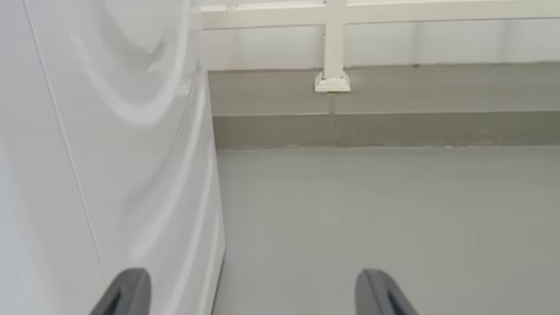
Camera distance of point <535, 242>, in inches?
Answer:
approx. 29.7 inches
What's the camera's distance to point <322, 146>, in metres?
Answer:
approx. 0.979 metres
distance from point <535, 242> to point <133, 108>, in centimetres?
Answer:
approx. 63.7 centimetres
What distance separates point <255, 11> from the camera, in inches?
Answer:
approx. 36.5 inches
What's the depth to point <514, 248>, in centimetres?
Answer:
approx. 74.3 centimetres
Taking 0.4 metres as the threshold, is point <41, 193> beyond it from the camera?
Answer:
no
